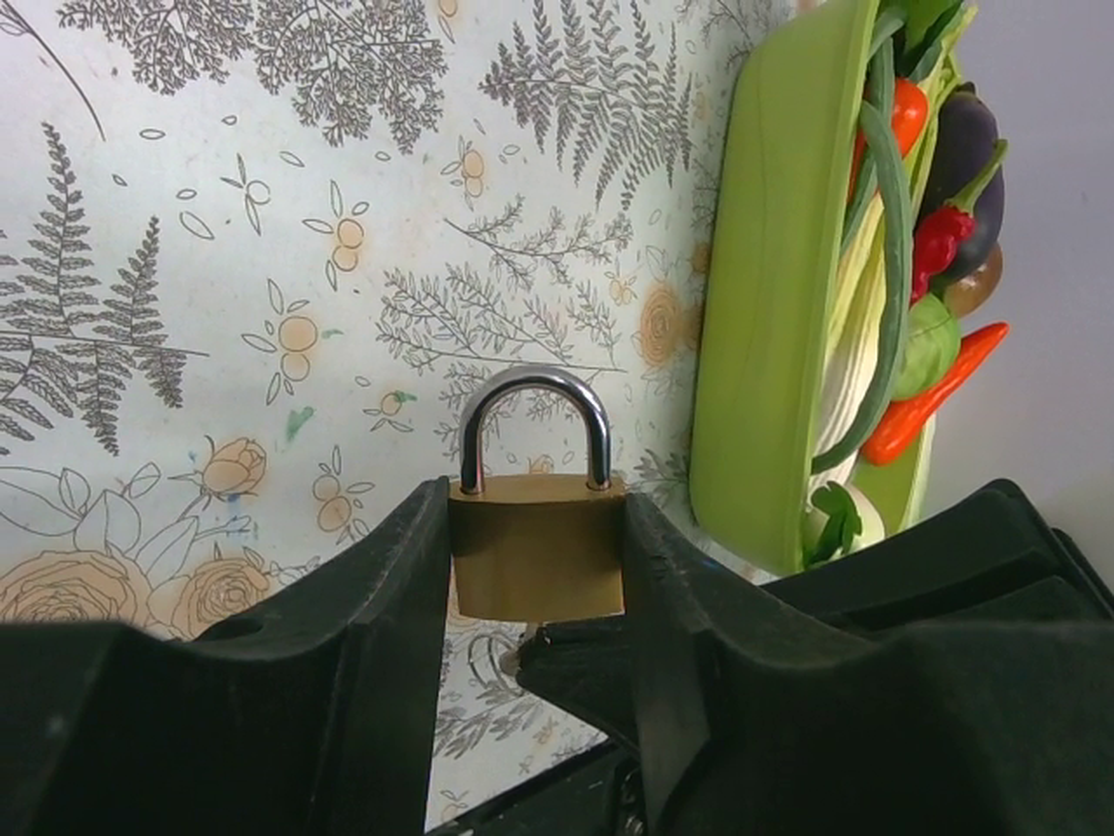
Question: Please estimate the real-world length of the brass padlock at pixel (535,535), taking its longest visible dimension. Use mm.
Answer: 54 millimeters

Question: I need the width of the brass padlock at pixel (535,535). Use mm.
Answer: 35 millimeters

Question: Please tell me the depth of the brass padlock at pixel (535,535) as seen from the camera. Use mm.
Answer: 134 millimeters

